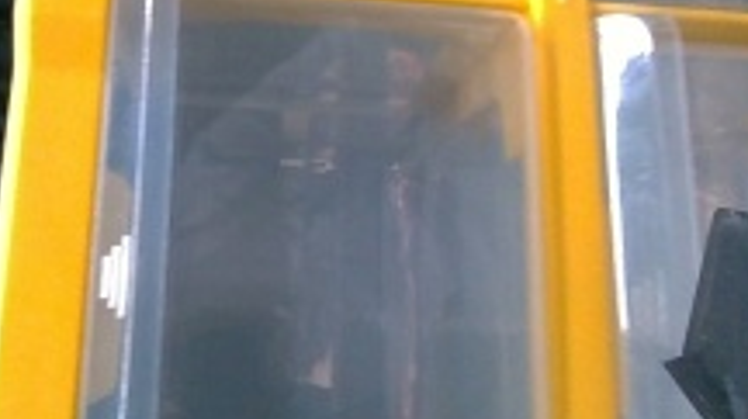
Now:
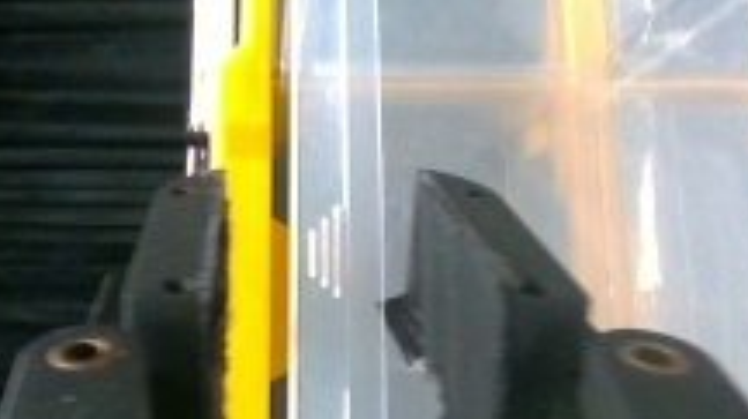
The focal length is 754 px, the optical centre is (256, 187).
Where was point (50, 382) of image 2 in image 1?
on the gripper
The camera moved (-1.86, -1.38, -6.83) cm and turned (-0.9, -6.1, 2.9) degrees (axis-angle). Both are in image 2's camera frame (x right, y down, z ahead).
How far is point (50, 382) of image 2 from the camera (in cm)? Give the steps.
In image 1: it moves with the camera, so can't triangulate
Estimated depth ≈ 7.5 cm
